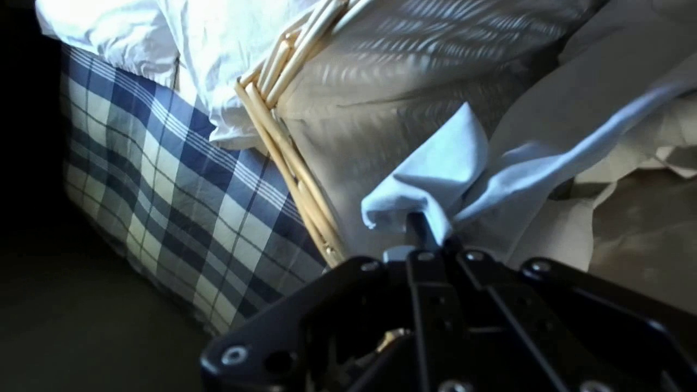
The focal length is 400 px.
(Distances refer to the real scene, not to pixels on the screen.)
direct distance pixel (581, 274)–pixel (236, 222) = 993 mm
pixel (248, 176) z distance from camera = 958 mm
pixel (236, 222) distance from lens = 1038 mm
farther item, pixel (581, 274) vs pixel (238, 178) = Pixel (238, 178)
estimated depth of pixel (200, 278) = 1213 mm
